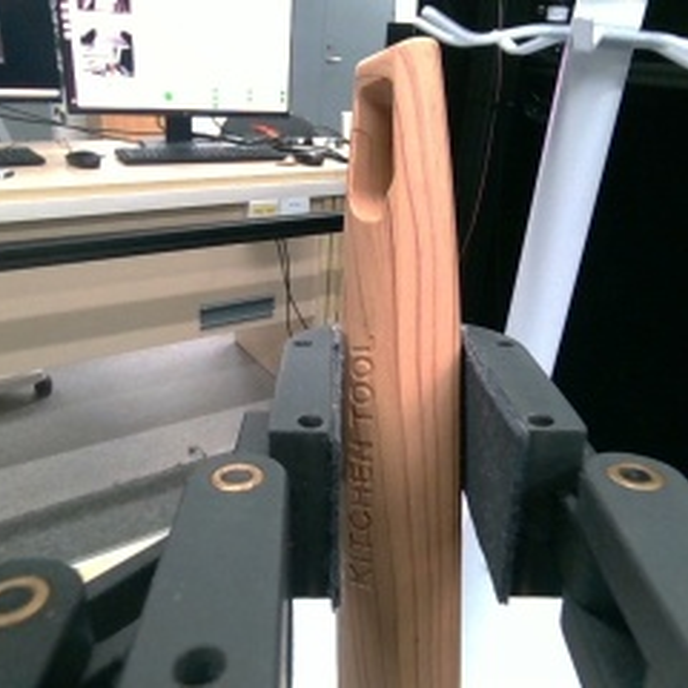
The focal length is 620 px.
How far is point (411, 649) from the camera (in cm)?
9.8
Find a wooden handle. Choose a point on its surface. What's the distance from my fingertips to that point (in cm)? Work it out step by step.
Where the fingertips would meet: pixel (386, 385), depth ≈ 11.4 cm
Wooden handle: pixel (397, 614), depth ≈ 9.7 cm
Forward = object depth - fingertip depth = 9.7 - 11.4 = -1.7 cm
Right of the fingertips ≈ 0.0 cm
Down from the fingertips ≈ 3.5 cm
Straight-line distance = √(forward² + right² + down²) = √((-1.7)² + 0.0² + 3.5²) = 3.9 cm
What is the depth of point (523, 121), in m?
1.378
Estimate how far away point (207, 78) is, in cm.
163.2
